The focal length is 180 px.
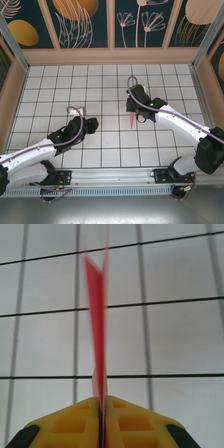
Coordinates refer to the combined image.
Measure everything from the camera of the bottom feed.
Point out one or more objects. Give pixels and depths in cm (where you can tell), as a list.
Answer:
- paper plane (97, 312)
- white gridded worktop (4, 340): 28.1 cm

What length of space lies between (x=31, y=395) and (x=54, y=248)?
241mm

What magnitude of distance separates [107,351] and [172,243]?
7.41 inches

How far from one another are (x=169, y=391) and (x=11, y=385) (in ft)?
0.73

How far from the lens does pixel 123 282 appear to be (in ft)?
0.91

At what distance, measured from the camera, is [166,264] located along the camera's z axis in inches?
10.88

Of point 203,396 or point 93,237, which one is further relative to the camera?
point 93,237

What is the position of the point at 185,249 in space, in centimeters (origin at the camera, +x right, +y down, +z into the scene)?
(10.7, -12.7, 27.8)

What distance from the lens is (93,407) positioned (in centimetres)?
7.5

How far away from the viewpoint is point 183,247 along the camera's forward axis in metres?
0.28

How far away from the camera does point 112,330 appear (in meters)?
0.26

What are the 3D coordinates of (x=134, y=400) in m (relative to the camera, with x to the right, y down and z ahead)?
(0.029, 0.083, 0.239)

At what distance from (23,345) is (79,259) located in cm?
16.4

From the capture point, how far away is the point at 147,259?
0.28 meters

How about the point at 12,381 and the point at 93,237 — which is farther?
the point at 93,237

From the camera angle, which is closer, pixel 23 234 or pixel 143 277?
pixel 143 277

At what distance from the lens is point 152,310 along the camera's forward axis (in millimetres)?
263

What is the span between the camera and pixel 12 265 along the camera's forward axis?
0.31 meters
